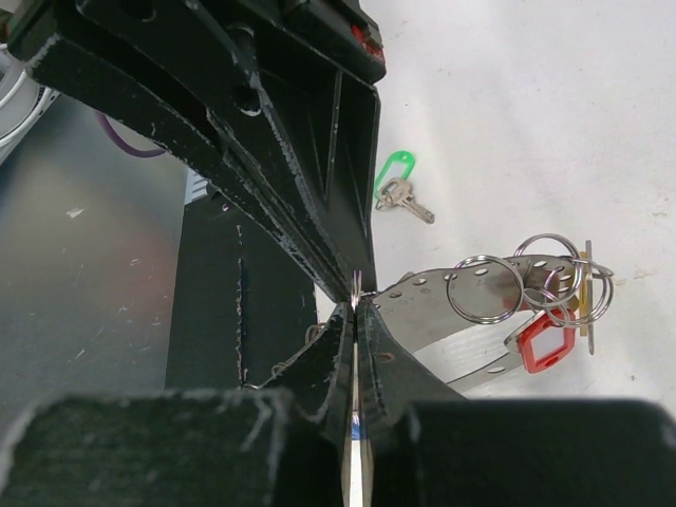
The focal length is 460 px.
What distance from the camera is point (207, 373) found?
33.6cm

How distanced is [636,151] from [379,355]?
0.29 meters

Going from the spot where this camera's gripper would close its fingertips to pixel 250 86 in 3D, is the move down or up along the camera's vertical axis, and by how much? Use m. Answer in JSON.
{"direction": "up", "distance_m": 0.065}

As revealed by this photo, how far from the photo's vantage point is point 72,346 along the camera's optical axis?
1.339ft

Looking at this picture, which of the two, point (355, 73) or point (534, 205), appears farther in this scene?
point (534, 205)

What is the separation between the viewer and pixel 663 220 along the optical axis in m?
0.26

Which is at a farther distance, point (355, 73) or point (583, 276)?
point (355, 73)

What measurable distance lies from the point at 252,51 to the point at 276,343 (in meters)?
0.23

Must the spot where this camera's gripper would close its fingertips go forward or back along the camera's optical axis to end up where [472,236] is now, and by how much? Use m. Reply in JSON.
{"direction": "forward", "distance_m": 0.159}

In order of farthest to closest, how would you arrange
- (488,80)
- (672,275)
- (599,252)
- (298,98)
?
(488,80) > (599,252) > (672,275) > (298,98)

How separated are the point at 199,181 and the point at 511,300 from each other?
38.1cm

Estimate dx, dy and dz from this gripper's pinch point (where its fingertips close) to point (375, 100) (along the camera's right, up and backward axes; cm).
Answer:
(0.8, 7.7, -2.4)

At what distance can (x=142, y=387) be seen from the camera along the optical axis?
1.162 ft

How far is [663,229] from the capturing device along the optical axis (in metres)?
0.26

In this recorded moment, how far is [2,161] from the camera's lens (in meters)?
0.62

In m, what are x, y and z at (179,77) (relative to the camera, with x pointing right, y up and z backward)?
(-0.042, 0.047, -0.124)

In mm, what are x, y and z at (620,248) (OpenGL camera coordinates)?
(170, 3, -265)

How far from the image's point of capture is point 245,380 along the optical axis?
0.32 meters

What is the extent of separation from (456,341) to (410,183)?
13.4 cm

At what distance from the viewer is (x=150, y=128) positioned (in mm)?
140

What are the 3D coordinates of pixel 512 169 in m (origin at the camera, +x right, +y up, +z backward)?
(0.126, 0.061, -0.323)

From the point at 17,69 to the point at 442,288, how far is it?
27.69 inches

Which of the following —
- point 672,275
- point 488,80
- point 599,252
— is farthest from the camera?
point 488,80

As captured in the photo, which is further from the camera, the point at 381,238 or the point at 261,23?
the point at 381,238

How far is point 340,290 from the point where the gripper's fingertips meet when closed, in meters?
0.02

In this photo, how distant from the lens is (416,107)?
15.50 inches

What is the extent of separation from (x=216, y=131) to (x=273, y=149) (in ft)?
0.06
